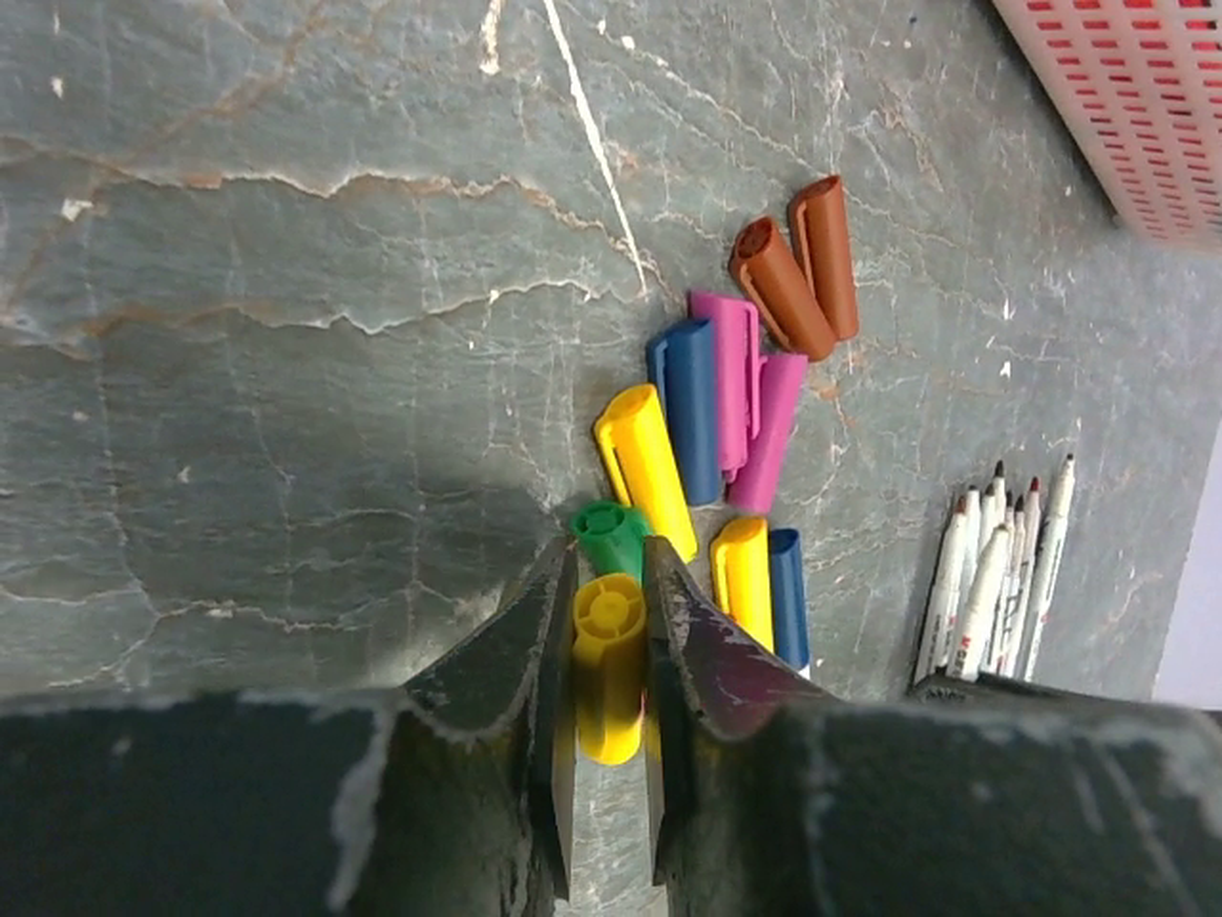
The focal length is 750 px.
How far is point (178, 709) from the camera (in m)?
0.034
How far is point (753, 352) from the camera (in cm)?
17.4
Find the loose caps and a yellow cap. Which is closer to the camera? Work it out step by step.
Loose caps: at (734, 392), depth ≈ 17.2 cm
Yellow cap: at (610, 667), depth ≈ 10.9 cm
Depths: 10.9 < 17.2
Answer: yellow cap
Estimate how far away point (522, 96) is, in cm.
13.3
